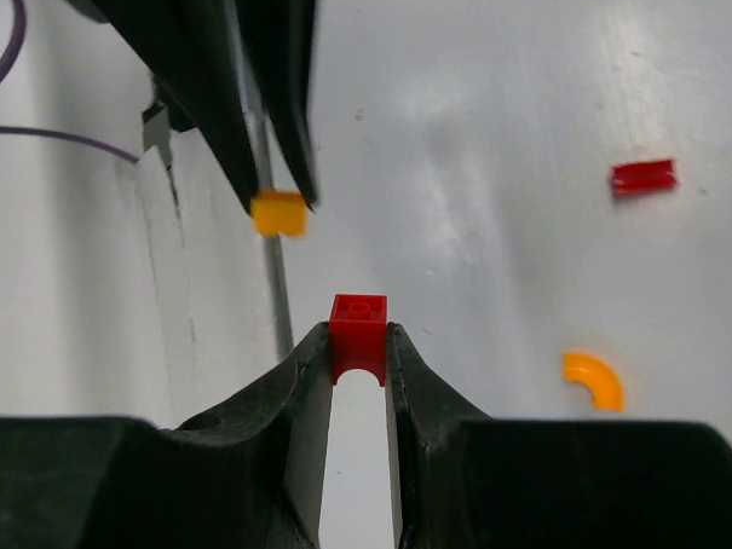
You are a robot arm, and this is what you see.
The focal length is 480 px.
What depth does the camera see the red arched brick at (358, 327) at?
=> 5.2 inches.
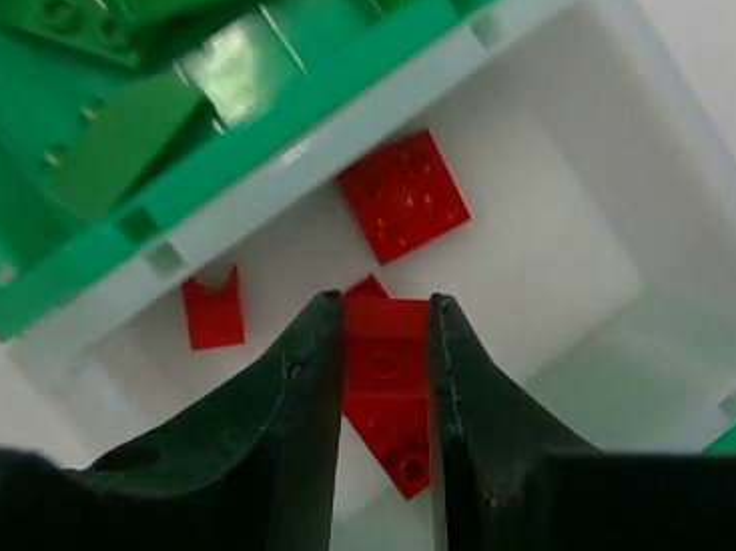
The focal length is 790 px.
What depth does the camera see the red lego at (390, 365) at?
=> 5.8 inches.
